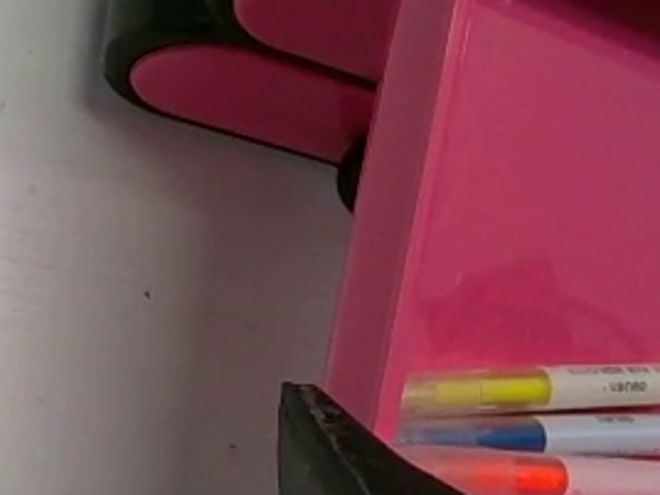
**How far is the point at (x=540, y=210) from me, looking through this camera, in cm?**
The point at (x=540, y=210) sits about 23.2 cm away.

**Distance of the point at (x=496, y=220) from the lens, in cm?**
22.4 cm from the camera.

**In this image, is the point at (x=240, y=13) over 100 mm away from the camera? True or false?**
True.

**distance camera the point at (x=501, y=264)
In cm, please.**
I'd estimate 22.4 cm.

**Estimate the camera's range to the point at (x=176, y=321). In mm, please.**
It's 306 mm away.

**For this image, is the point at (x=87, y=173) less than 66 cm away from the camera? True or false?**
True.

